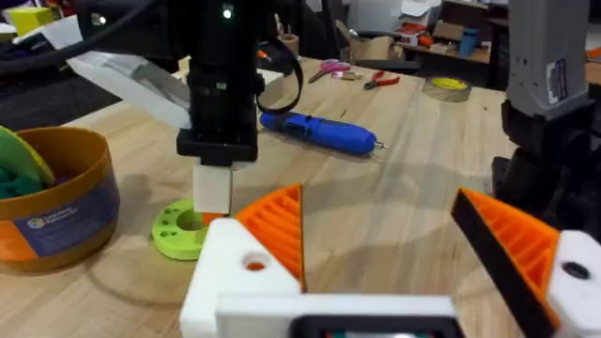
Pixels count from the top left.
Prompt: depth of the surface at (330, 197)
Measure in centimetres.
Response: about 45.9 centimeters

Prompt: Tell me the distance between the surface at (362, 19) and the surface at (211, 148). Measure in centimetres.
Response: about 237.8 centimeters

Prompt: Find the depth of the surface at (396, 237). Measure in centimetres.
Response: about 40.4 centimeters

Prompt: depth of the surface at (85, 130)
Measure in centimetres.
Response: about 37.9 centimeters

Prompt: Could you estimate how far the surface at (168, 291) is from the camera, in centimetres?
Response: about 32.6 centimeters

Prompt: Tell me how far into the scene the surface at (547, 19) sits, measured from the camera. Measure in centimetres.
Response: about 31.2 centimeters

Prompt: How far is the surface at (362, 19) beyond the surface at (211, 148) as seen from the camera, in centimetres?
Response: about 207.8 centimeters

